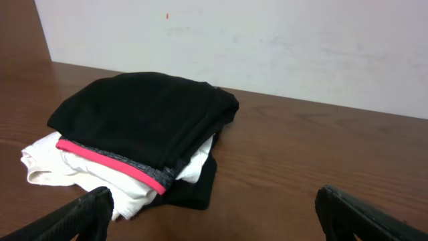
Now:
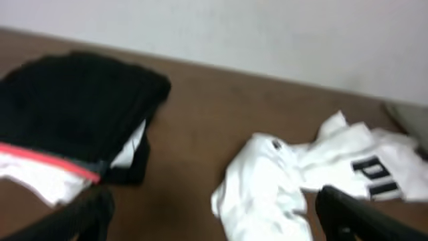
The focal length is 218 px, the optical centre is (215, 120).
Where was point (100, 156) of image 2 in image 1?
[167, 164]
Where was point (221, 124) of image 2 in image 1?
[294, 149]
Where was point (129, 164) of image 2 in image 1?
[196, 177]
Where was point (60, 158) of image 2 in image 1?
[127, 163]
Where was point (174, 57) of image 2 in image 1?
[236, 86]
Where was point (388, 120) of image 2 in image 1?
out of view
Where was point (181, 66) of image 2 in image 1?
[244, 94]
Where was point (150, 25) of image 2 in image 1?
[214, 56]
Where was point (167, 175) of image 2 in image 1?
[237, 201]
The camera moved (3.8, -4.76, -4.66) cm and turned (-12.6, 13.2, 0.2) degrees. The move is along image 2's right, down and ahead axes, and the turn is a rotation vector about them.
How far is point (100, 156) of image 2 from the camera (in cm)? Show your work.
Match in image 1: (167, 164)
Lens distortion: small
Without the rotation = (167, 164) rotated by (12.6, -13.2, -0.2) degrees = (112, 117)
Disparity in y = 117 − 156 = -39 px
Pixels from centre = 117 − 120 = -3 px
Depth = (focal length × move down − pixels from centre × move ahead) ÷ disparity = (218 × (-4.76) − (-3) × (-4.66)) ÷ (-39) = (-1037.68 − 13.98) ÷ (-39) = -1051.66 ÷ (-39) = 27.0 cm
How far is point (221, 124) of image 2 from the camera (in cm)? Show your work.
Match in image 1: (294, 149)
Lens distortion: small
Without the rotation = (294, 149) rotated by (12.6, -13.2, -0.2) degrees = (240, 100)
Disparity in y = 100 − 124 = -24 px
Pixels from centre = 100 − 120 = -20 px
Depth = (focal length × move down − pixels from centre × move ahead) ÷ disparity = (218 × (-4.76) − (-20) × (-4.66)) ÷ (-24) = (-1037.68 − 93.2) ÷ (-24) = -1130.88 ÷ (-24) = 47.1 cm
